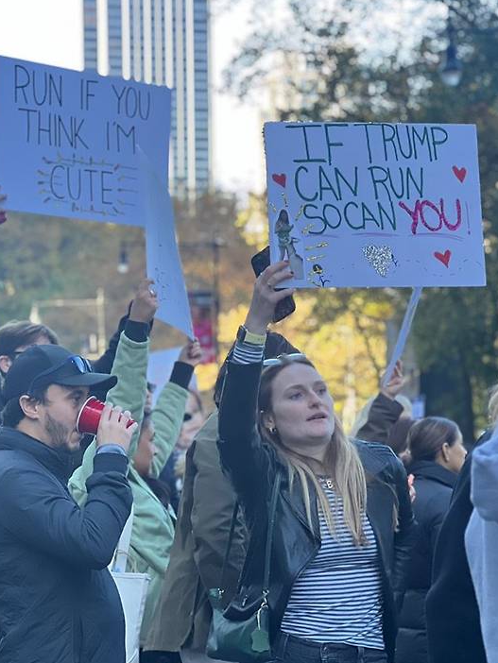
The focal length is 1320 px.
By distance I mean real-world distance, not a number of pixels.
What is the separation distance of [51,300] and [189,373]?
37602 mm

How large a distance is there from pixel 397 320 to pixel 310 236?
845 inches

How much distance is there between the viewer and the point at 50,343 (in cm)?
572

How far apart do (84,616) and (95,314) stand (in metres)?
42.8

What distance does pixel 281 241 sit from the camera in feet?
14.9

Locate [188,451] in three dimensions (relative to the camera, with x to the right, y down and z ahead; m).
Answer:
(-0.23, 0.45, 4.95)

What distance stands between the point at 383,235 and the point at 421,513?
4.67 feet

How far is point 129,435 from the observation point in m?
4.29

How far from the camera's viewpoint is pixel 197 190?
45.8m

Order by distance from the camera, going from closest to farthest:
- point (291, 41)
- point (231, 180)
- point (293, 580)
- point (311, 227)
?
point (293, 580)
point (311, 227)
point (291, 41)
point (231, 180)

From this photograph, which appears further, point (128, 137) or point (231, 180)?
point (231, 180)

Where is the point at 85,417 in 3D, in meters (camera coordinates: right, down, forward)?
(-0.54, 0.28, 4.35)

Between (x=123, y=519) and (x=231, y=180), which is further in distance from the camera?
(x=231, y=180)

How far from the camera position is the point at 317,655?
155 inches

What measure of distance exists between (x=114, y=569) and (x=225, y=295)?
38348mm

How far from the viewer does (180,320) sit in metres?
5.45

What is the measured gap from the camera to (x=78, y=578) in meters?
4.14

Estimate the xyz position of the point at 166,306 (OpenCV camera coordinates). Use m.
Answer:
(-0.33, -0.10, 5.38)

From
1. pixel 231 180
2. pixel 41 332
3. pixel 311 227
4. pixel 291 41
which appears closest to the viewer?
pixel 311 227

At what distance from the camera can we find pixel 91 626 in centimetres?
410

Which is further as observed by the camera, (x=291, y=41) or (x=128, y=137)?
(x=291, y=41)

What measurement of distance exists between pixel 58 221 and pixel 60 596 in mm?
40773

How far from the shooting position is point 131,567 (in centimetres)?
551
